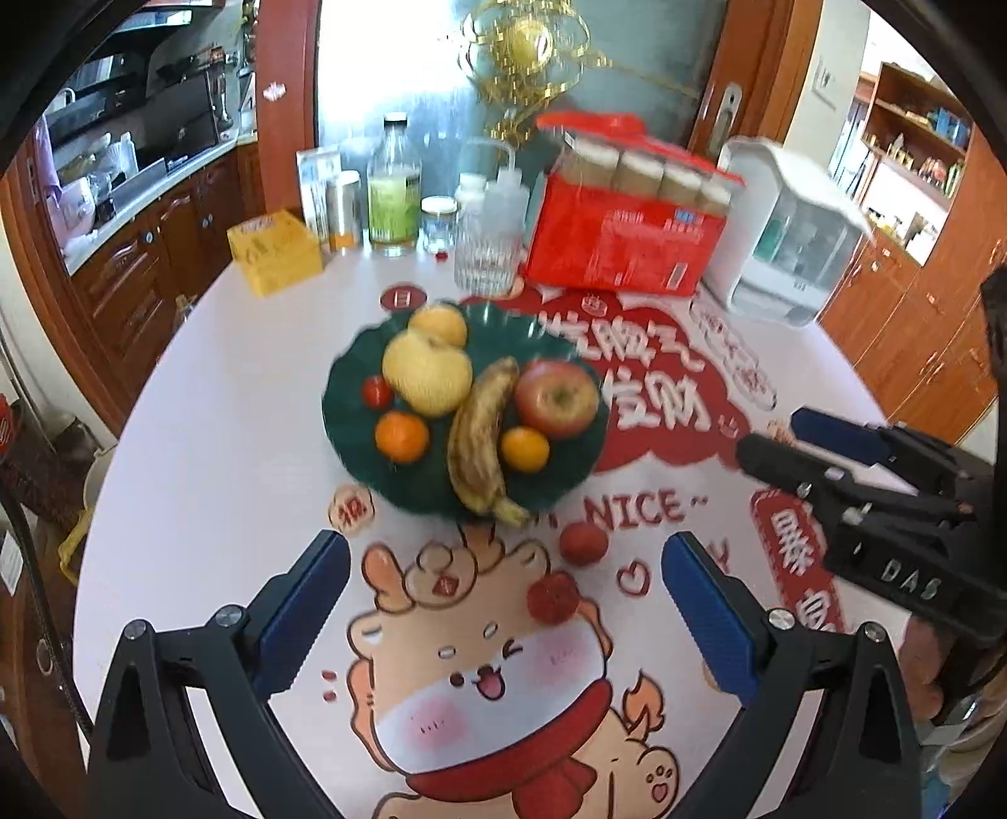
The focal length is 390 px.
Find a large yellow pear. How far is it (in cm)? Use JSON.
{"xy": [428, 371], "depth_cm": 27.4}
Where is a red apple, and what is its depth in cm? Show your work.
Position in the image: (557, 399)
Edge pixels: (520, 378), (594, 418)
Span in pixels = sqrt((594 - 520)^2 + (418 - 378)^2) = 84 px
True span: about 6.4 cm
Distance = focal length * true span / span in pixels = 390 * 6.4 / 84 = 29.7 cm
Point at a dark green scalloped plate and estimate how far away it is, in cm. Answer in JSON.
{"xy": [417, 487], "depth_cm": 27.1}
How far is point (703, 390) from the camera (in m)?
0.409
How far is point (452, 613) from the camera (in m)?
0.234
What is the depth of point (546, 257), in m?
0.448
